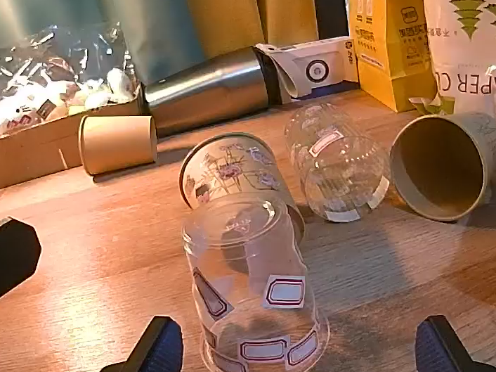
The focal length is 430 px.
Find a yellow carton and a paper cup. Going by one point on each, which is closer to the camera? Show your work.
Yellow carton: at (384, 5), depth ≈ 44.0 cm
Paper cup: at (447, 161), depth ≈ 31.9 cm
Comparison: 31.9 < 44.0
Answer: paper cup
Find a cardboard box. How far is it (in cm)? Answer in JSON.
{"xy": [45, 148], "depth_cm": 47.3}
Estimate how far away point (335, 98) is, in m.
0.588
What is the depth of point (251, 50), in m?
0.540
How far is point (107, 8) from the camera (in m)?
0.545
